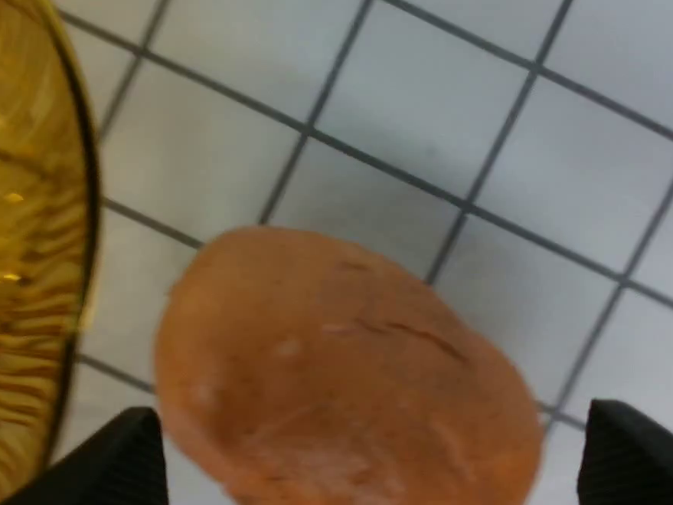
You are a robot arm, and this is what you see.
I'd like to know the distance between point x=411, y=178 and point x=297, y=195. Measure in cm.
It comes to 3.0 cm.

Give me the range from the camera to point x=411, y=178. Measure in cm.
18.4 cm or so.

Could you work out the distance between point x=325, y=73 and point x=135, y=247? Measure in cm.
I'd say 6.8 cm.

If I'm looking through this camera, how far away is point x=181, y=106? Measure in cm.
Maybe 18.1 cm.

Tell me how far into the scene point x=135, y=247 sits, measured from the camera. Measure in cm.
The camera is 18.5 cm from point x=135, y=247.

